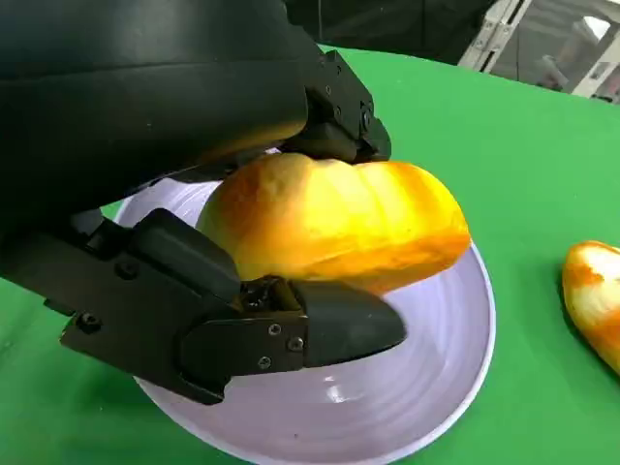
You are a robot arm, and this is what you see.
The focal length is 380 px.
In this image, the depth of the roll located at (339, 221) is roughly 4.4 inches.
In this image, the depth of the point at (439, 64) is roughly 18.3 inches.
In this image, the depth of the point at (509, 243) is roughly 10.9 inches.
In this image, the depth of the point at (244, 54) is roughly 2.9 inches.
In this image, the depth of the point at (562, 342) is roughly 9.0 inches.
